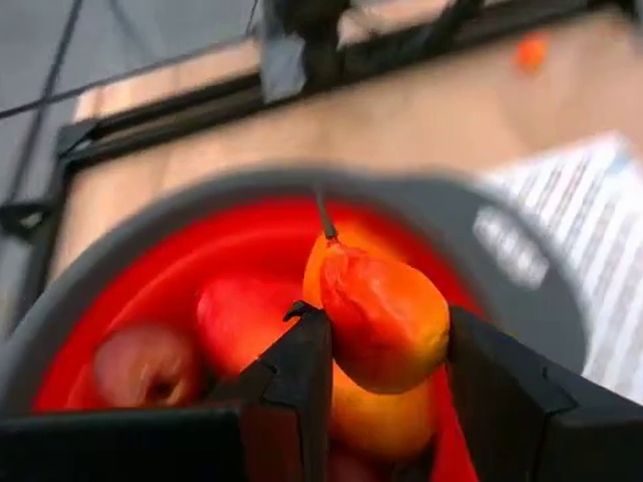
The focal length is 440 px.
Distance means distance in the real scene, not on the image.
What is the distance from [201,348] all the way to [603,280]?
195 millimetres

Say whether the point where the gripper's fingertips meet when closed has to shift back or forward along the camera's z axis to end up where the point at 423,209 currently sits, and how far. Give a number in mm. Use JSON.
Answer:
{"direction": "forward", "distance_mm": 55}

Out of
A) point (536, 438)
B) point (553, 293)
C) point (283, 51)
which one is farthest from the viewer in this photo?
point (283, 51)

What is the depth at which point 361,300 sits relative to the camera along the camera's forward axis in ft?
0.299

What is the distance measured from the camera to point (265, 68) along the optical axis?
1.895 ft

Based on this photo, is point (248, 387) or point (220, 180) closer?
point (248, 387)

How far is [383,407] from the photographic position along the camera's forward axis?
0.508 ft

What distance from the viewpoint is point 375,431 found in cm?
15.3

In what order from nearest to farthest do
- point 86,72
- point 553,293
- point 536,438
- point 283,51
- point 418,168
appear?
point 536,438
point 553,293
point 418,168
point 283,51
point 86,72

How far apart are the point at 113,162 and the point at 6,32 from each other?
3.244 m

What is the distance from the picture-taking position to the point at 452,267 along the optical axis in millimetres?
156

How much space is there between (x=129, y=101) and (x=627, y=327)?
2.164 ft

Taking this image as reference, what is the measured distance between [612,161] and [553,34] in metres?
0.360

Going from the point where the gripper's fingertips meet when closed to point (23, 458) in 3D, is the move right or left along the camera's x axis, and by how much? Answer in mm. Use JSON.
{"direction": "left", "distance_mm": 43}

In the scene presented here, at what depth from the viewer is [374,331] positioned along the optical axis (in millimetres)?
89

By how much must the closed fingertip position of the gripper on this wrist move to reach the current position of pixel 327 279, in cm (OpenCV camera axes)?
(-1.6, -1.2, -0.8)

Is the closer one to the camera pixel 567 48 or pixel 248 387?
pixel 248 387

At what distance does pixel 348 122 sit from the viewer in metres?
0.515

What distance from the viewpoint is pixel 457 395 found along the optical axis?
0.092 metres

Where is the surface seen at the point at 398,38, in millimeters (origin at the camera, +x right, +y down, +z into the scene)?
(98, -256, 542)

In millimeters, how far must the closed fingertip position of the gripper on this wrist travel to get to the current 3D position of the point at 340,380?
62

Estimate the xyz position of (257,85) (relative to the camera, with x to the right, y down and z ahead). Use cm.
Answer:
(-8.2, -20.4, 57.4)

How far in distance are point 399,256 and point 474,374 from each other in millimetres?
94

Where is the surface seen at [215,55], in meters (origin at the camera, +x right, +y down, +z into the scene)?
(-0.156, -0.273, 0.652)

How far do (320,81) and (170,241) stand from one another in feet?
1.329

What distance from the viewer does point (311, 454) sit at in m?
0.068

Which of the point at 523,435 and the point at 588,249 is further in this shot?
the point at 588,249
